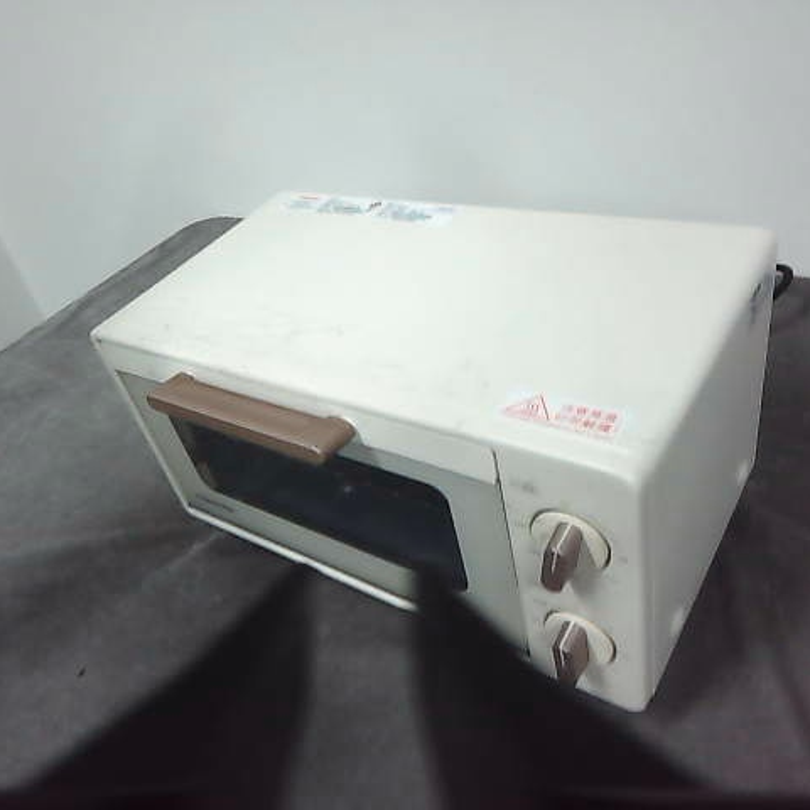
Looking down the gripper's axis, the fingertips are behind the oven @ x=480, y=336 by 275 mm.
Measured against the claw, the oven @ x=480, y=336 lies right.
